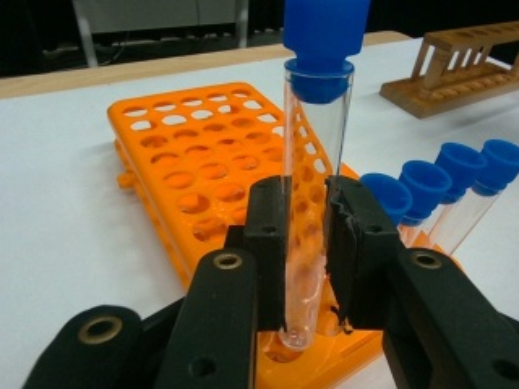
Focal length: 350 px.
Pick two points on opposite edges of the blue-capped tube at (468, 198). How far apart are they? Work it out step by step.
Physical size ~ 5.3 cm
Endpoints: (433, 243), (512, 144)
Size in the image = sqrt((512 - 433)**2 + (243 - 144)**2) = 127 px
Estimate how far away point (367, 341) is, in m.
0.147
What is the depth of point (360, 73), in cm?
48.8
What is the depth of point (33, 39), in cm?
136.5
